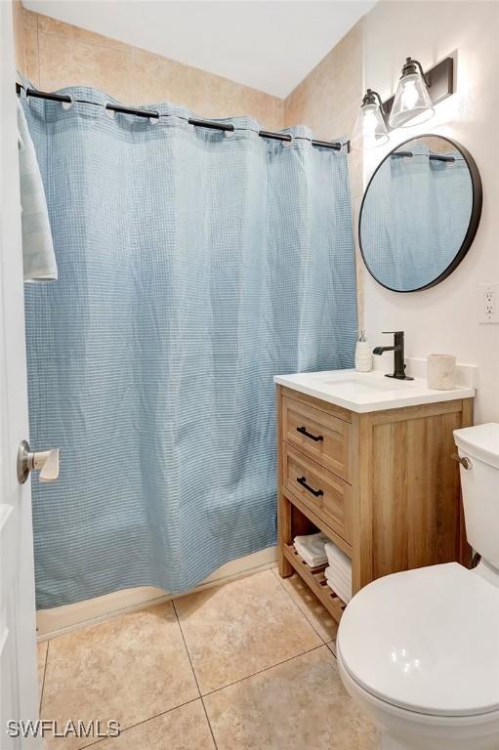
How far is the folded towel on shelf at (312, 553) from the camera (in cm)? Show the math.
Edge pixels: (312, 534), (312, 569)
Real size ≈ 14.8 cm
Size in pixels = 569 - 534 = 35 px
Focal length ≈ 380 px
Depth = focal length * real size / size in pixels = 380 * 14.8 / 35 = 160.7 cm
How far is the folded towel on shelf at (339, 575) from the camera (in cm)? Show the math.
Edge pixels: (324, 575), (351, 579)
Real size ≈ 10.1 cm
Size in pixels = sqrt((351 - 324)^2 + (579 - 575)^2) = 27 px
Depth = focal length * real size / size in pixels = 380 * 10.1 / 27 = 142.1 cm
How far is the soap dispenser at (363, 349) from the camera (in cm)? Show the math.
Edge pixels: (363, 330), (364, 372)
Real size ≈ 19.1 cm
Size in pixels = sqrt((364 - 363)^2 + (372 - 330)^2) = 42 px
Depth = focal length * real size / size in pixels = 380 * 19.1 / 42 = 172.8 cm
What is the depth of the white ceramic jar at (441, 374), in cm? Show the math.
Edge pixels: (441, 354), (441, 390)
Real size ≈ 12.3 cm
Size in pixels = 390 - 354 = 36 px
Depth = focal length * real size / size in pixels = 380 * 12.3 / 36 = 129.8 cm
